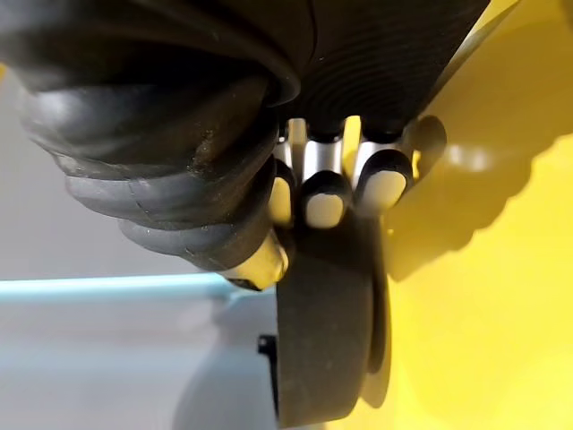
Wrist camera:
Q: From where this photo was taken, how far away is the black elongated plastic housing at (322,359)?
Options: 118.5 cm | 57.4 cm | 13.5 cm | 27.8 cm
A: 13.5 cm
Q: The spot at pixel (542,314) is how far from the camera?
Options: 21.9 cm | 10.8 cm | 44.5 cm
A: 10.8 cm
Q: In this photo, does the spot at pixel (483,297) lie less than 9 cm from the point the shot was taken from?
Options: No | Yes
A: No
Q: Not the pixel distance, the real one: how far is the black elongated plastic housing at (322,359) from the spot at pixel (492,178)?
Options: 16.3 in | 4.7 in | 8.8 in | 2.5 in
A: 4.7 in
